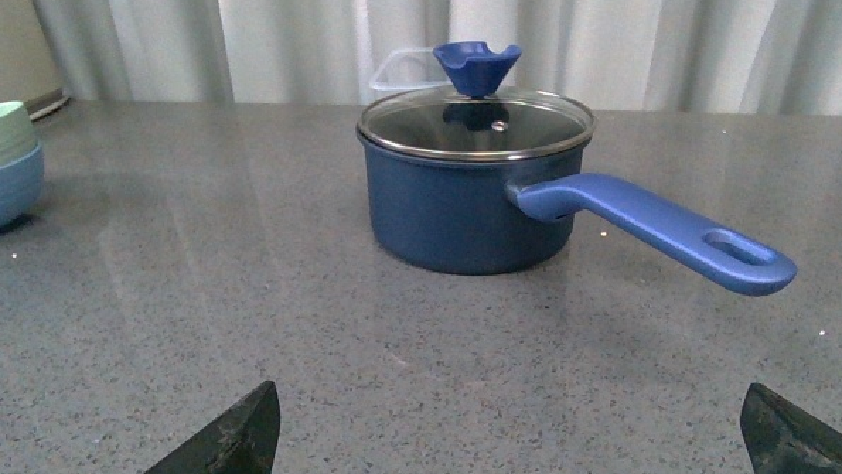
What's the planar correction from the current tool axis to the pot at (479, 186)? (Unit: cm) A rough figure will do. The gripper should go 1 centimeter right and 6 centimeters down.
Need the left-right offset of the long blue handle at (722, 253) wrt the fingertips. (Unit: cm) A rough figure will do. That's 10 centimeters right.
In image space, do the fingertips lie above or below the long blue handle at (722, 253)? The fingertips appear below the long blue handle at (722, 253) in the 2D image.
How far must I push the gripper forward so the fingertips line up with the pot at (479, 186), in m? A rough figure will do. 0.26 meters forward.
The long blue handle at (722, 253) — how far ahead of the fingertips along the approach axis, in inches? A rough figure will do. Close to 5 inches.
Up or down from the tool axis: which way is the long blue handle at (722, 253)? Go down.
